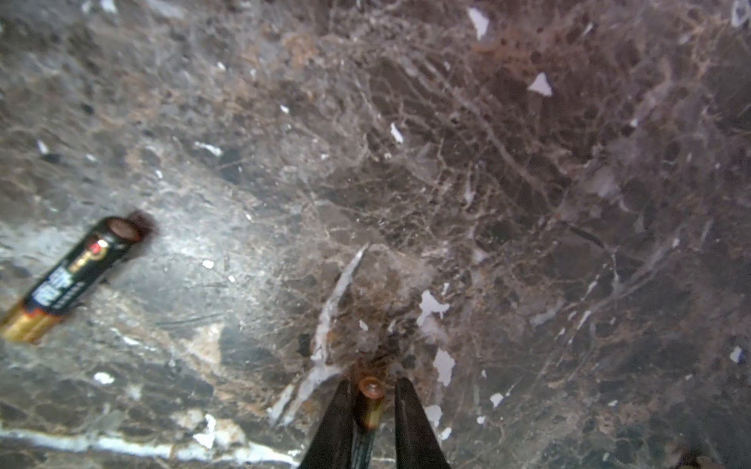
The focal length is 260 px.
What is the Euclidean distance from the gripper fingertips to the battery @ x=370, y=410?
0.005 meters.

